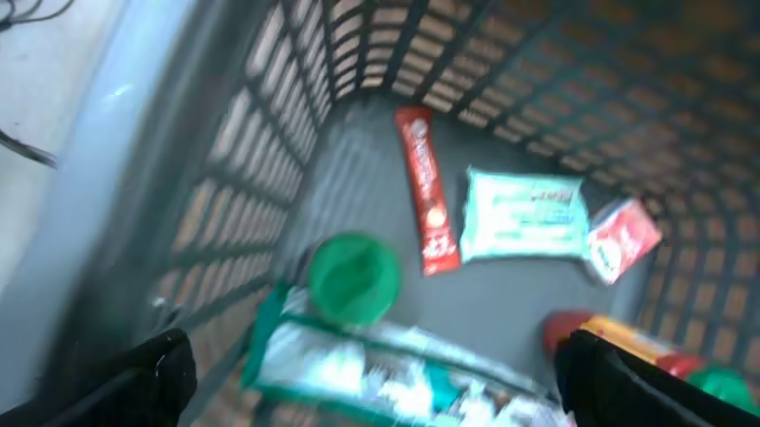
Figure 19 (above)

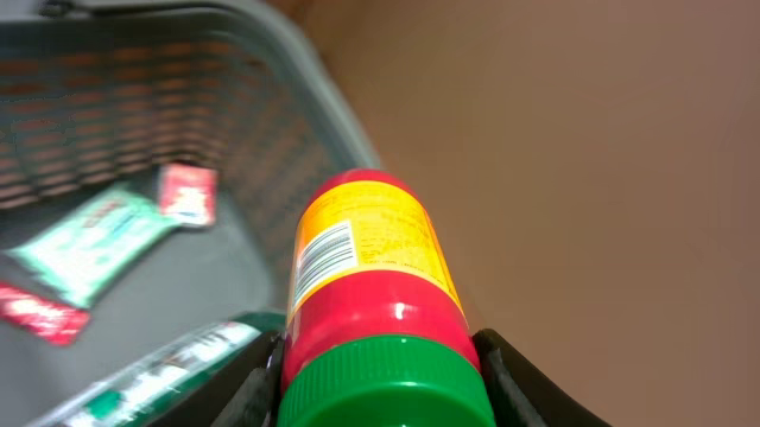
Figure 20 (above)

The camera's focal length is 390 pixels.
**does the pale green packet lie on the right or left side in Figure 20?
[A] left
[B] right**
A

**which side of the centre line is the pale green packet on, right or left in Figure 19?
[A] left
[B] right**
B

